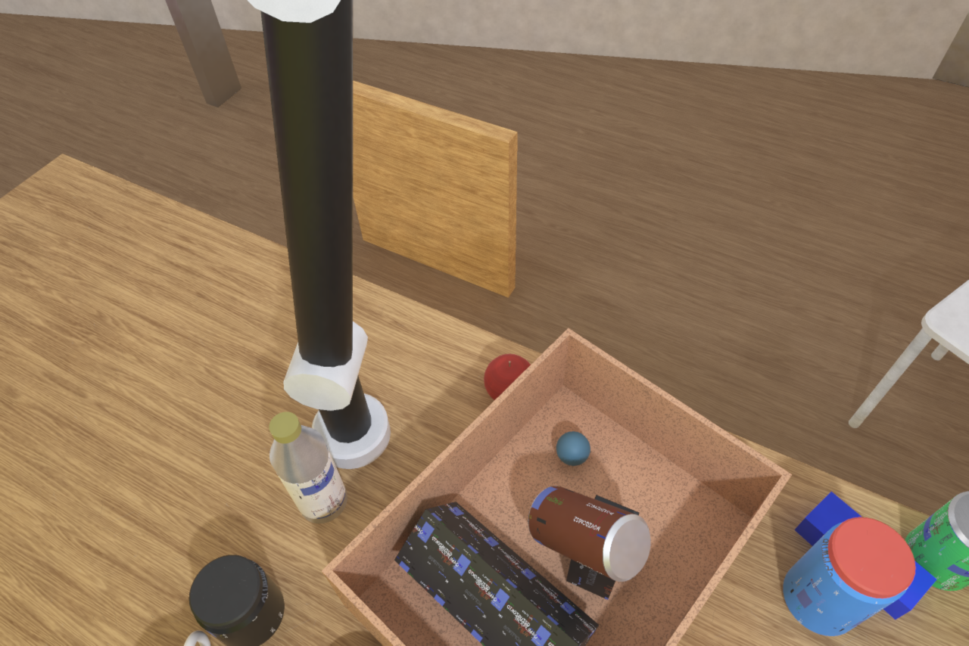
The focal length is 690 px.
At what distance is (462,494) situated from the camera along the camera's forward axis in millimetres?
860

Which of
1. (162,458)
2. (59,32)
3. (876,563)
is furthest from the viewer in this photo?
(59,32)

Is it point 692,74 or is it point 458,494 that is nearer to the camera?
point 458,494

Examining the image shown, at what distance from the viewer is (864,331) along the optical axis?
2100 millimetres

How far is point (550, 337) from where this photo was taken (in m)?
2.115

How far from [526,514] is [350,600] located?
0.251 metres

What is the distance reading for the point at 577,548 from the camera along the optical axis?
0.690 meters

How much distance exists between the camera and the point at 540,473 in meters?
0.874

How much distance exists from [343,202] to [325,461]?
327 mm

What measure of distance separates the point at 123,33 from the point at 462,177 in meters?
2.316

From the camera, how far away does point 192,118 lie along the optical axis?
283.3cm

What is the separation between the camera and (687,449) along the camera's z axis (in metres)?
0.838

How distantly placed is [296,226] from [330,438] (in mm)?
384

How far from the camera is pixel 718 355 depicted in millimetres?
2061

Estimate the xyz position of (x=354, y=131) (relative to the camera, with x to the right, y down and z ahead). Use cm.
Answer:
(-37.2, -54.9, 198.5)

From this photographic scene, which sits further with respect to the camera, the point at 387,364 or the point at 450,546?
the point at 387,364

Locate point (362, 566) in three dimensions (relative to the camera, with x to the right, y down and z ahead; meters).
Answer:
(-0.132, 0.263, 0.746)
